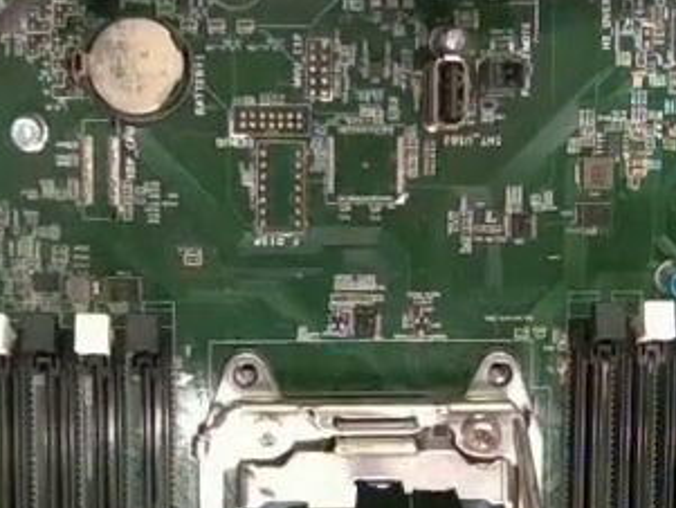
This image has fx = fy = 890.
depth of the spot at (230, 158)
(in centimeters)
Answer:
19.4 centimetres
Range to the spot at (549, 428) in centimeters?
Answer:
20.2 centimetres
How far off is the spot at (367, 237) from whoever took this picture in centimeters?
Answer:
19.6 centimetres
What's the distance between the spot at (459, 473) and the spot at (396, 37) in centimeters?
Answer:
9.6 centimetres
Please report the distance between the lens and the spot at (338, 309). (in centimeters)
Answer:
19.8 centimetres
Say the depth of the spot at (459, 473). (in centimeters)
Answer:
19.6 centimetres
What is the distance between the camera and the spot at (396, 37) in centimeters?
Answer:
19.1 centimetres
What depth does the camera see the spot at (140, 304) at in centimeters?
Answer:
19.7 centimetres
